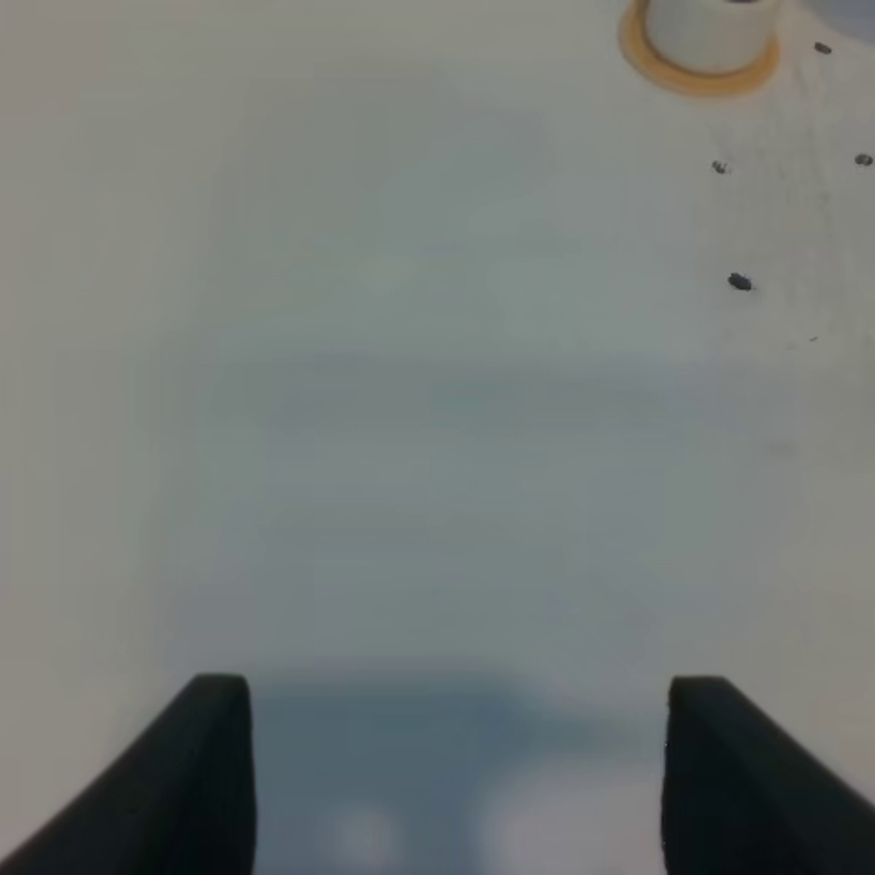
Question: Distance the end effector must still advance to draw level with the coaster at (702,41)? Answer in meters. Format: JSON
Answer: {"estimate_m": 0.388}

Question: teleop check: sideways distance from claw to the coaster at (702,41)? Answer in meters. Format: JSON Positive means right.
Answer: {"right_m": 0.107}

